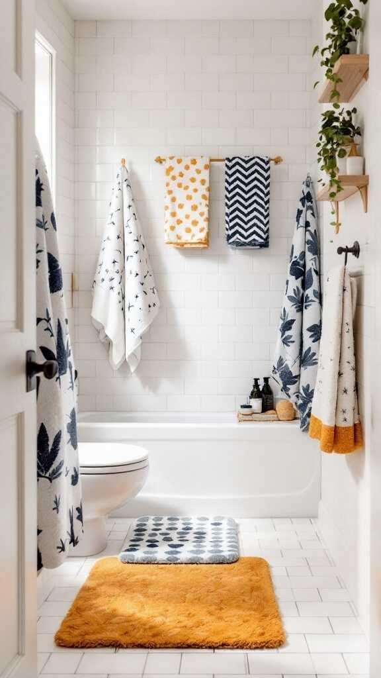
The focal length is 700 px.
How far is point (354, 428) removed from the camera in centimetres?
268

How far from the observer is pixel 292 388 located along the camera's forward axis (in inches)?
161

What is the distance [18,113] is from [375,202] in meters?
1.05

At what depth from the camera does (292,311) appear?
4.09 meters

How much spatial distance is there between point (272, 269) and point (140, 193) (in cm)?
95

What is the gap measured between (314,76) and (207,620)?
3.10 meters

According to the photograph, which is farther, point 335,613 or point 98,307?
point 98,307

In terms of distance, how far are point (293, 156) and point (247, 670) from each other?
3.02 meters

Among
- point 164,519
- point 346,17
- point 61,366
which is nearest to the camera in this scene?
point 61,366

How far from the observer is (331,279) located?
2838 mm

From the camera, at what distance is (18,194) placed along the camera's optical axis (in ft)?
5.39

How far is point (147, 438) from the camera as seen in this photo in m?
3.98

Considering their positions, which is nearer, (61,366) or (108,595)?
(61,366)

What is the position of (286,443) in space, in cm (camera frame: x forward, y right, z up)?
(394, 54, -59)

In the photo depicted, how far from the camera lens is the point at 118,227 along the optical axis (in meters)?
4.30

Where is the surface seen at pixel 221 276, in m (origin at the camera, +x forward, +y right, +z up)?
(4.36, 0.19, 0.39)

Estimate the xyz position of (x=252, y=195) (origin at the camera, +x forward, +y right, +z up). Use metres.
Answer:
(4.25, 0.38, 0.87)

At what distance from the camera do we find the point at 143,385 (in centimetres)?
441

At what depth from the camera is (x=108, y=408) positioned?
14.5 ft

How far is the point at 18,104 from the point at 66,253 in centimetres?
261

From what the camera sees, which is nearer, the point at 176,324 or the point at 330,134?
the point at 330,134

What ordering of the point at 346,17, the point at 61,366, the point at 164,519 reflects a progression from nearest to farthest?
the point at 61,366 → the point at 346,17 → the point at 164,519

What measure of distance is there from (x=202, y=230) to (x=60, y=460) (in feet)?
8.17
